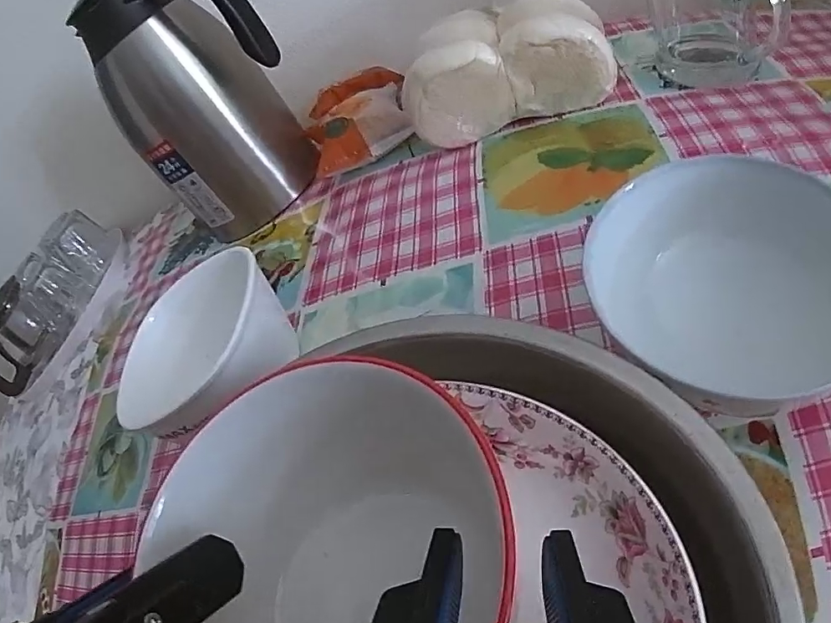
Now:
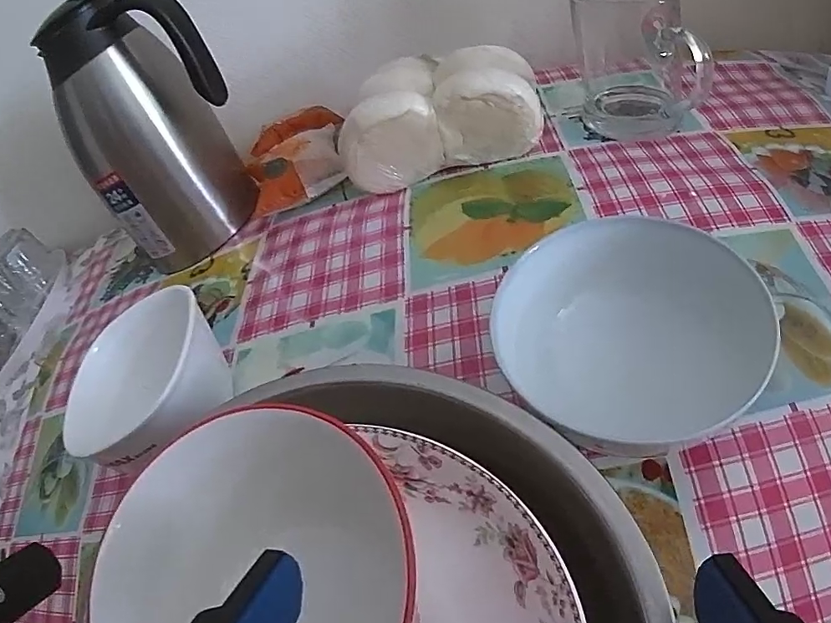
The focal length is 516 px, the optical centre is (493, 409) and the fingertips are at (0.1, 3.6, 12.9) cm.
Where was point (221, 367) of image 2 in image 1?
[286, 330]
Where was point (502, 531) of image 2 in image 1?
[605, 500]
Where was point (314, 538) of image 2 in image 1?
[393, 510]
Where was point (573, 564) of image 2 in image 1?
[687, 537]
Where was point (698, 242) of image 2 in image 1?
[800, 182]
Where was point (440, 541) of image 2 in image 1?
[533, 512]
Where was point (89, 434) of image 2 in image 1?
[144, 405]
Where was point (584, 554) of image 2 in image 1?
[696, 527]
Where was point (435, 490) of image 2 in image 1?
[527, 454]
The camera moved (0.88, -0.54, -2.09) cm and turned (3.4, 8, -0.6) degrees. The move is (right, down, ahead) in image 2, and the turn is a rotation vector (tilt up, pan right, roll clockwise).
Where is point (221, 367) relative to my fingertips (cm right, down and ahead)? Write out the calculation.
In image 1: (286, 330)
Lens distortion: too large to triangulate
Estimated depth ≈ 26.5 cm
Right of the camera ≈ -15.6 cm
Down from the camera ≈ -2.4 cm
From the fingertips = (right, down, depth) − fingertips = (-15.6, -2.4, 26.5) − (0.1, 3.6, 12.9) = (-15.7, -6.0, 13.6) cm
Would closing now pinch that exact spot? no
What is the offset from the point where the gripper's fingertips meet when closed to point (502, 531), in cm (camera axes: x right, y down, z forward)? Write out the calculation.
In image 1: (605, 500)
Lens distortion: too large to triangulate
Estimated depth ≈ 16.9 cm
Right of the camera = (x − centre x) × depth / focal length = (502 − 493) × 16.9 / 516 = 0.3 cm
Down from the camera = (y − centre y) × depth / focal length = (531 − 409) × 16.9 / 516 = 4.0 cm
From the fingertips = (right, down, depth) − fingertips = (0.3, 4.0, 16.9) − (0.1, 3.6, 12.9) = (0.2, 0.4, 4.0) cm
Would closing now pinch that exact spot? no
